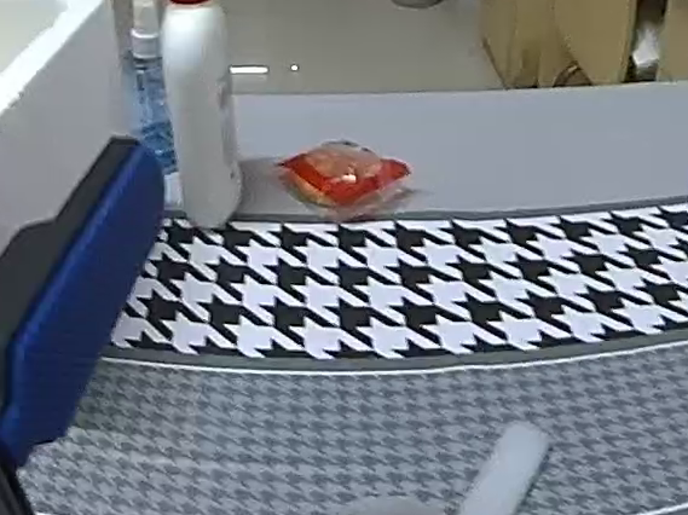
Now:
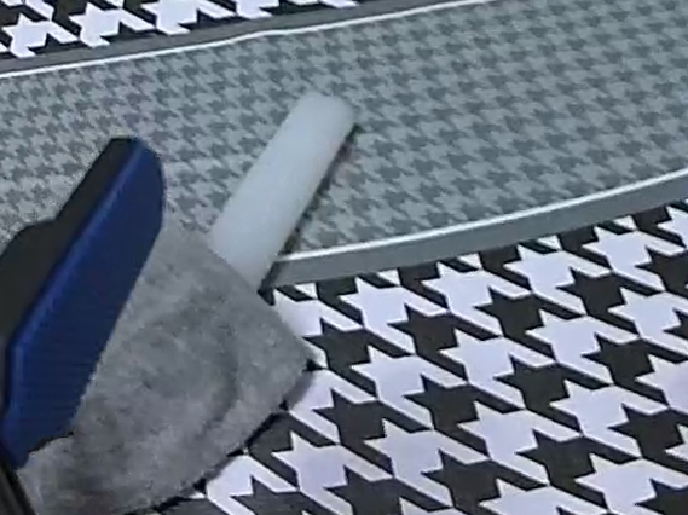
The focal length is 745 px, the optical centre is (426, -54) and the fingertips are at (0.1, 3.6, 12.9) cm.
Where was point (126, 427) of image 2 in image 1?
out of view
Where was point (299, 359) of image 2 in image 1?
out of view
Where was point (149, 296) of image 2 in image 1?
out of view
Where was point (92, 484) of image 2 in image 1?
out of view
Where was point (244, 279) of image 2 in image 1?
out of view
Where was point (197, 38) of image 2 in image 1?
[411, 364]
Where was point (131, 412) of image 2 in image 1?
out of view
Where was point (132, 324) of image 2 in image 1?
out of view
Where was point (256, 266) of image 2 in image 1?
out of view
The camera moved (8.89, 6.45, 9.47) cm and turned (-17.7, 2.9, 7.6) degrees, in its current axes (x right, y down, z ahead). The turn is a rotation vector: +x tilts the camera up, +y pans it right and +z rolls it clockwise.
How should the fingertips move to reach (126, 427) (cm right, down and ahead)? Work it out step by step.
Same point in image 1: out of view, so can't triangulate
Depth ≈ 14.4 cm
Right of the camera ≈ -7.4 cm
Down from the camera ≈ 11.9 cm
Offset = (right, down, depth) - fingertips = (-7.4, 11.9, 14.4) - (0.1, 3.6, 12.9) = (-7.5, 8.3, 1.5) cm
If I closed now, would that point be between the fingertips? no
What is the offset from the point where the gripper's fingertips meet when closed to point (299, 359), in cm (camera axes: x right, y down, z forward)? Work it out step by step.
Same point in image 1: out of view, so can't triangulate
Depth ≈ 17.3 cm
Right of the camera ≈ -3.4 cm
Down from the camera ≈ 10.9 cm
Offset = (right, down, depth) - fingertips = (-3.4, 10.9, 17.3) - (0.1, 3.6, 12.9) = (-3.5, 7.3, 4.4) cm
If I closed now, would that point be between the fingertips? no
